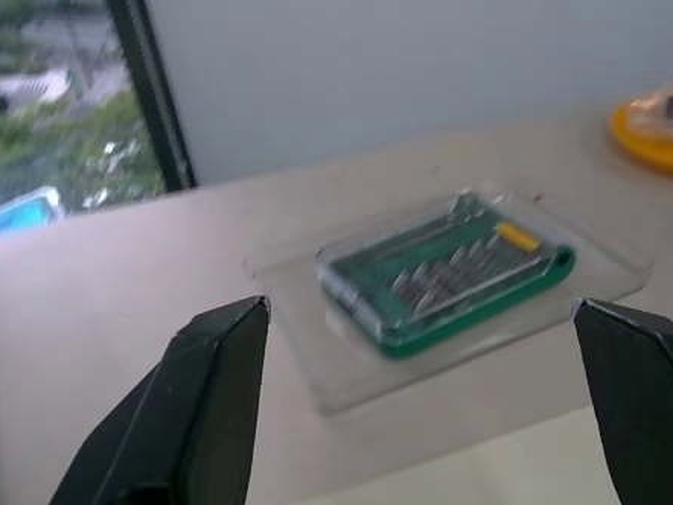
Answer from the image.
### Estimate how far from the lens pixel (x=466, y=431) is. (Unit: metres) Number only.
0.307

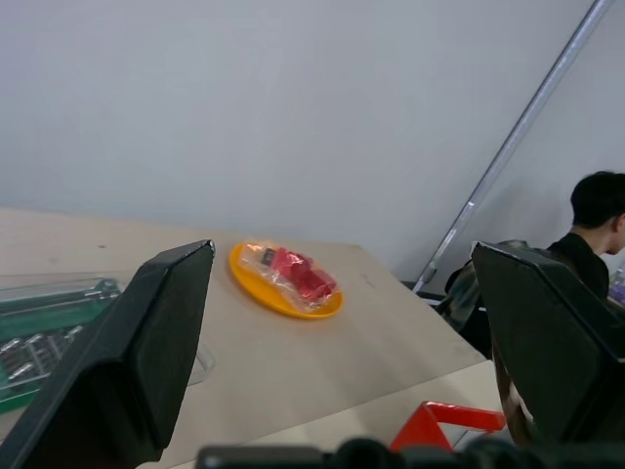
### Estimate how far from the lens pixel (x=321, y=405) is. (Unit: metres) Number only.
0.414

